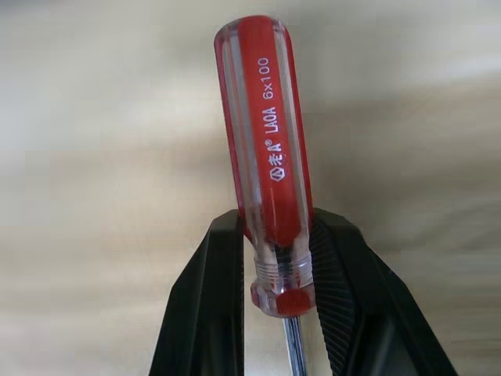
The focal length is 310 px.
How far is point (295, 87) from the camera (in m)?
0.09
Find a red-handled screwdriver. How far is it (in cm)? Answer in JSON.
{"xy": [265, 148], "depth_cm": 8.4}
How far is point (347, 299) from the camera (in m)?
0.06
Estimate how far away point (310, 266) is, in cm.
9.3
